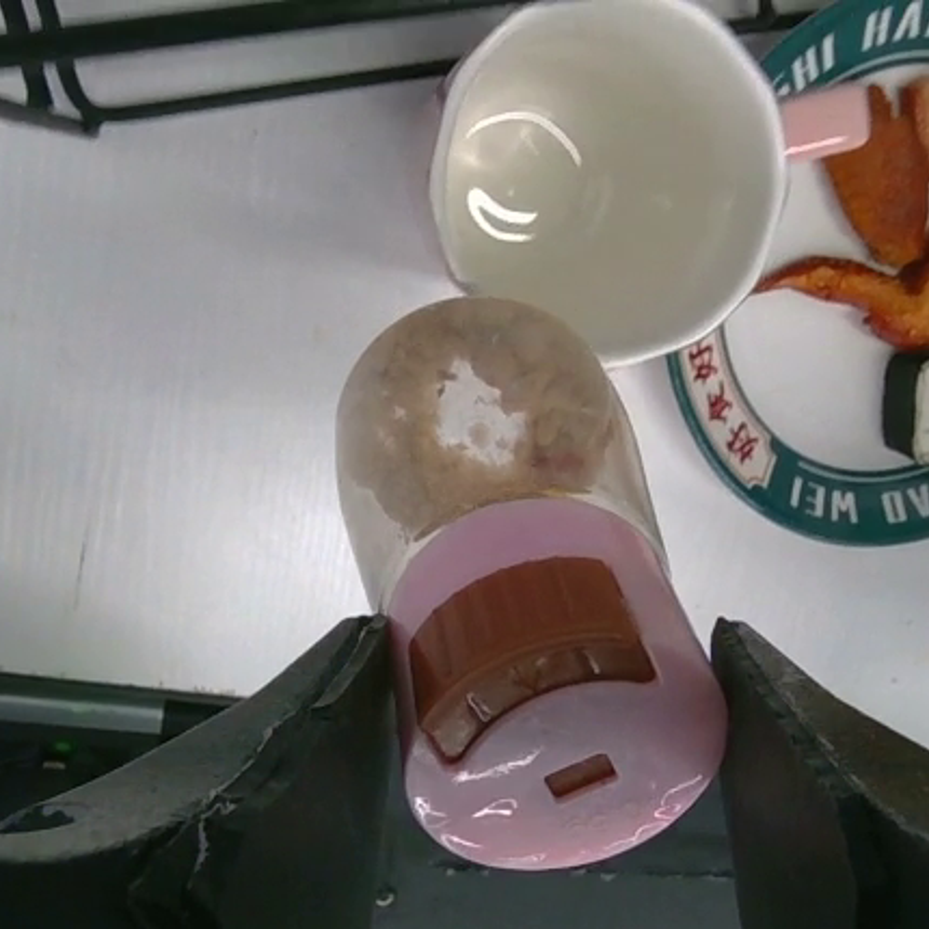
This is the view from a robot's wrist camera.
point-to-point distance the plate seen at (776,383)–the pink-lidded jar seen at (560,696)	25.7 cm
true width of the pink-lidded jar	4.3 cm
viewer distance to the pink-lidded jar	11.7 cm
